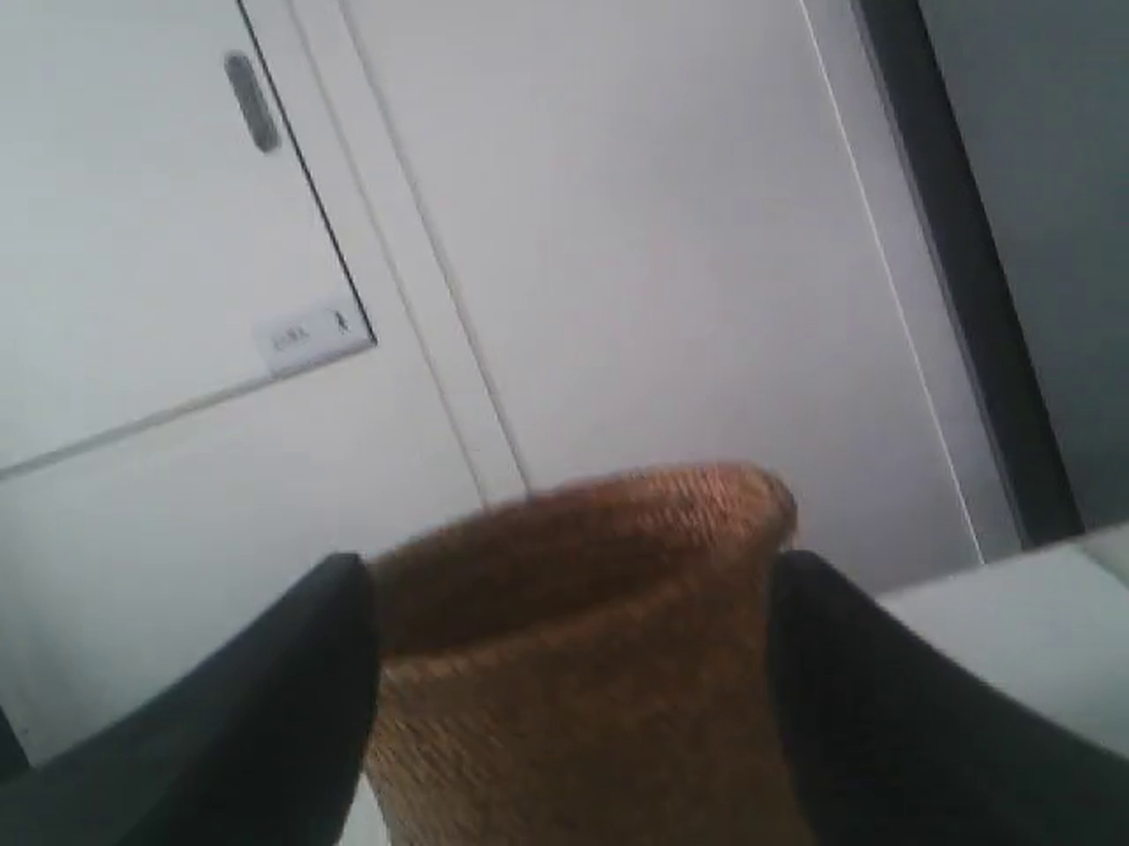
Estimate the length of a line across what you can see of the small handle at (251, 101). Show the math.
Actual span ≈ 13.3 cm
Opposite edges: (232, 52), (271, 150)
Apparent span = √((271 − 232)² + (150 − 52)²) = 105 px
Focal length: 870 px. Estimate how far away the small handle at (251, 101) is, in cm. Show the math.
Distance from the camera = focal length × actual span / apparent span = 870 × 13.3 / 105 = 110.2 cm
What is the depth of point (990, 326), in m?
1.08
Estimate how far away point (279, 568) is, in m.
1.30
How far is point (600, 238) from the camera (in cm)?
116.7
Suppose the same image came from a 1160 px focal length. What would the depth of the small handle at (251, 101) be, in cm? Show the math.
Distance from the camera = focal length × actual span / apparent span = 1160 × 13.3 / 105 = 146.9 cm
